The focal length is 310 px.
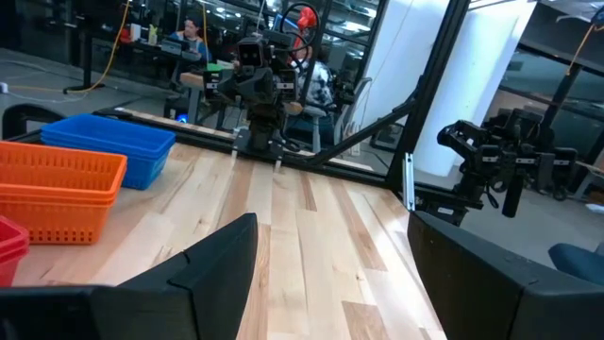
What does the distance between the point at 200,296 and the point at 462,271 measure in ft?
0.202

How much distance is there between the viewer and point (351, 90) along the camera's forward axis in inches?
84.37

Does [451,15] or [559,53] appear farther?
[559,53]

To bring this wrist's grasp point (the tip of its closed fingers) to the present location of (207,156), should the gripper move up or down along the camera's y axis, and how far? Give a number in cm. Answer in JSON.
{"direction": "up", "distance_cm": 5.7}

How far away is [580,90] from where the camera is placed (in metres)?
4.301

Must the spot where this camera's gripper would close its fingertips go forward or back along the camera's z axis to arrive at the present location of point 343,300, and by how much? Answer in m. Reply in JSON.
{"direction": "forward", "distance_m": 0.250}

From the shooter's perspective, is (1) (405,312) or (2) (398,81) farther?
(2) (398,81)

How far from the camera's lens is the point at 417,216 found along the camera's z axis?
0.101m

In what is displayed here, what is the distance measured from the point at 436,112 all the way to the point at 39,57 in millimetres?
5704

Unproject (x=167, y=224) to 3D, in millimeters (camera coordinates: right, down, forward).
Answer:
(-185, 69, 410)

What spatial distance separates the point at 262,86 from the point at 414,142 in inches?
17.22

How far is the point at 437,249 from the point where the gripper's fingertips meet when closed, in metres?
0.036

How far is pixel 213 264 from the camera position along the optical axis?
2.73 inches

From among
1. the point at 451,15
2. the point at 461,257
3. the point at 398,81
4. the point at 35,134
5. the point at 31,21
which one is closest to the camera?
the point at 461,257

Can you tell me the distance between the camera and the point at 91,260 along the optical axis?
31.3 cm

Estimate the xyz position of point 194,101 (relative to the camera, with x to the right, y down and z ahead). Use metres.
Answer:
(-0.773, -0.502, 2.140)

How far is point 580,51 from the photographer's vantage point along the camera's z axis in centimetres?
424.9

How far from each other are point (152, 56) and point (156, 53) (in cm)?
18.4

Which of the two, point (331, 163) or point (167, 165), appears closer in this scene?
point (167, 165)

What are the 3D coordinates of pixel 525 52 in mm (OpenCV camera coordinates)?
(3247, -1779, 4457)

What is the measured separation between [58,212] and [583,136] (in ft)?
19.198

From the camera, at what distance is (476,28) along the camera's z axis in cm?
393.9

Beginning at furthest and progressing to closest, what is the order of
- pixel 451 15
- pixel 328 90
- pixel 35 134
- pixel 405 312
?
pixel 328 90, pixel 451 15, pixel 35 134, pixel 405 312

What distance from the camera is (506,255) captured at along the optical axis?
2.78 inches

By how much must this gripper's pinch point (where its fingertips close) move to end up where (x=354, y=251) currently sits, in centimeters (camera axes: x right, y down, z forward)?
(6.7, 10.3, 36.5)

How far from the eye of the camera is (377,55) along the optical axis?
11.630 feet

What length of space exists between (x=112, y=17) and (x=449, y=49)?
4.729m
